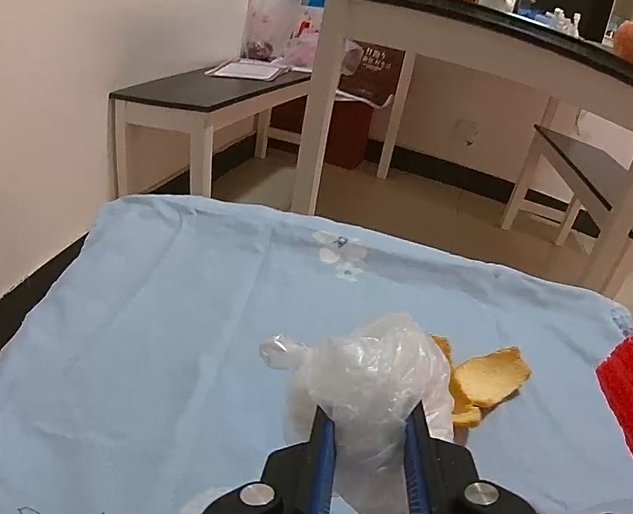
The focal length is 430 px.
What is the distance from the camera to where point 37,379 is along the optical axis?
0.23 m

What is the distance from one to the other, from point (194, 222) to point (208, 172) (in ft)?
2.11

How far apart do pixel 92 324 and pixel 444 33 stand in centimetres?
64.4

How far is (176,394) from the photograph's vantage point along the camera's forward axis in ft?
0.81

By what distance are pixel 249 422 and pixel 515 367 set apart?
188 millimetres

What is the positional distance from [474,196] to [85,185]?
157.0 cm

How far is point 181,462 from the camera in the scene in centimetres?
21.1

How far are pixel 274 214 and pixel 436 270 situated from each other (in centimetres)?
16.1

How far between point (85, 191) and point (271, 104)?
1.845 ft

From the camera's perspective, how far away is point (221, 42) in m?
1.34

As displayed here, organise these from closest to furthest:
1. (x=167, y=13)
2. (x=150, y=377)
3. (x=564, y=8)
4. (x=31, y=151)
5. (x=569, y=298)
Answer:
(x=150, y=377) < (x=569, y=298) < (x=31, y=151) < (x=167, y=13) < (x=564, y=8)

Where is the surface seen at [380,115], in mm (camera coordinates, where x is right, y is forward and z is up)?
(260, 1767, 606)

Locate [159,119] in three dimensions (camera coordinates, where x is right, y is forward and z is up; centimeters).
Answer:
(-37.4, 94.2, 32.7)

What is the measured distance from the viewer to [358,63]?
5.383 feet

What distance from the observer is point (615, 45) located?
463 millimetres

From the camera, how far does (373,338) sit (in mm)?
122

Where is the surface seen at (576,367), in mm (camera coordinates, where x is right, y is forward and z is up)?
(215, 305, -90)

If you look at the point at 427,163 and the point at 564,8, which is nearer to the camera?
the point at 564,8

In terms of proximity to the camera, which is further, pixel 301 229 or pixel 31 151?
pixel 31 151

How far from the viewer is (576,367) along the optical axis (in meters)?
0.30

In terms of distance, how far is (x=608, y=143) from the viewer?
154.8cm

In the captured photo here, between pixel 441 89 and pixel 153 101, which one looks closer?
pixel 153 101

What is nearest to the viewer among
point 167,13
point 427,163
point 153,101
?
point 153,101
